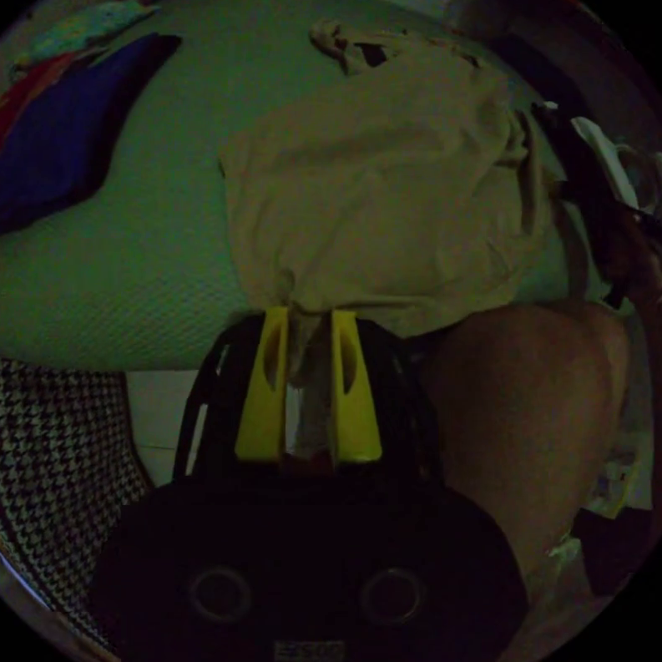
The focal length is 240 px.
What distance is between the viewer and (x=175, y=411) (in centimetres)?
66.8

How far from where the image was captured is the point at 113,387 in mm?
546

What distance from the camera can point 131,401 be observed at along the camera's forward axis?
2.047 ft

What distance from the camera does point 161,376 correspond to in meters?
0.658

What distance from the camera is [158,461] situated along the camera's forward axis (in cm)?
64.1
